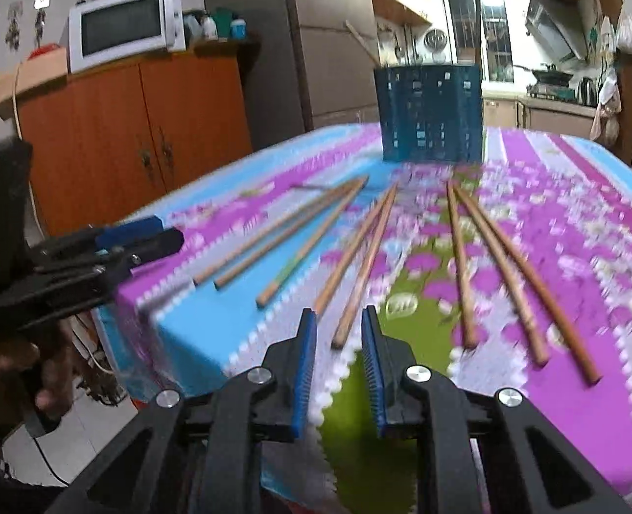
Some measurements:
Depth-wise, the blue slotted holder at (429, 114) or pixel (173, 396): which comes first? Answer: Pixel (173, 396)
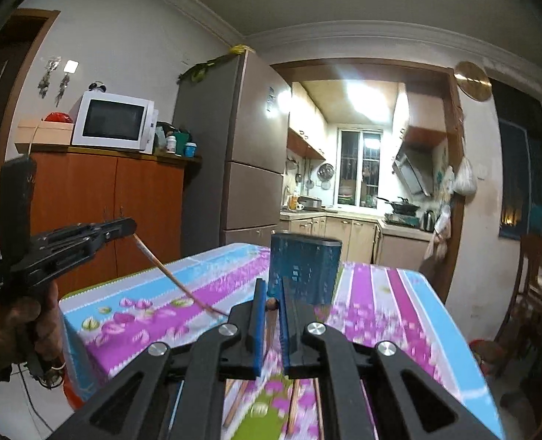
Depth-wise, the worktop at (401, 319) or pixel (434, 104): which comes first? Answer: The worktop at (401, 319)
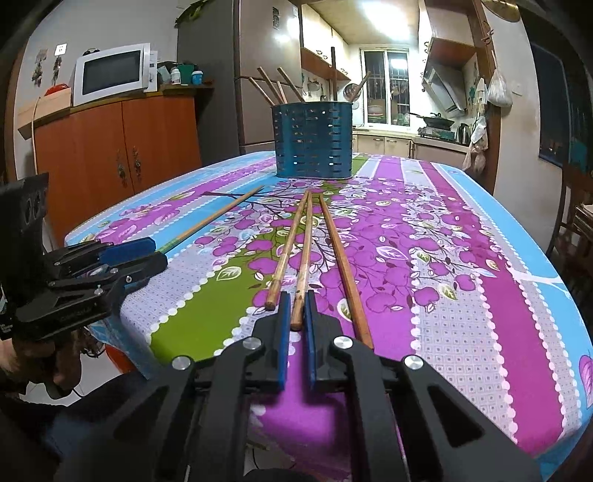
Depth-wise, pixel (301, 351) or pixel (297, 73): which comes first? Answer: Pixel (301, 351)
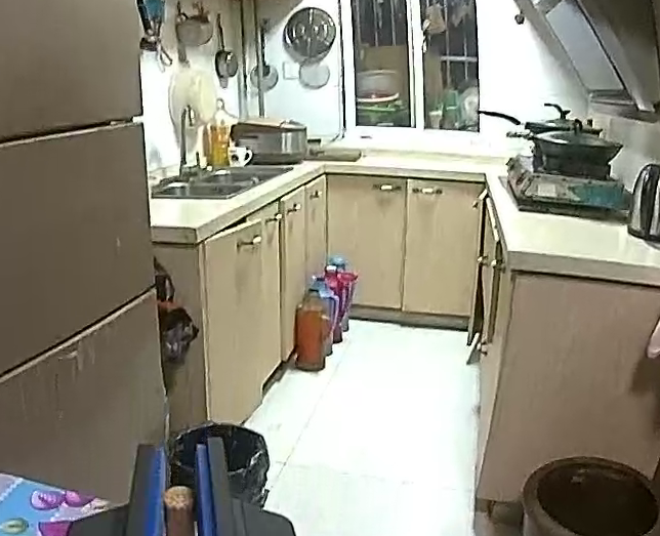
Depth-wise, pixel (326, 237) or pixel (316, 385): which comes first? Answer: Pixel (316, 385)
